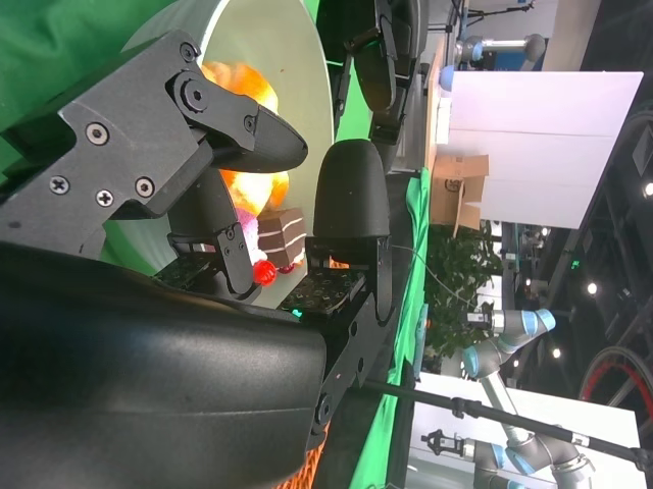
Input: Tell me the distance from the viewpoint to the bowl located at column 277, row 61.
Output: About 29.2 cm.
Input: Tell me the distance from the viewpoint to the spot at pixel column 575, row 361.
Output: About 573.8 cm.
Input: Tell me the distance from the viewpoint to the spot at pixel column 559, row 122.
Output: About 241.1 cm.
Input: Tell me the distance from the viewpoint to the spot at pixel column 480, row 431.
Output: About 193.9 cm.
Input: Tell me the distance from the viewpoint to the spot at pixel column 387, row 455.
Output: About 98.1 cm.
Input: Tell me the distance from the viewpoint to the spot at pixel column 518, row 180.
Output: About 278.2 cm.
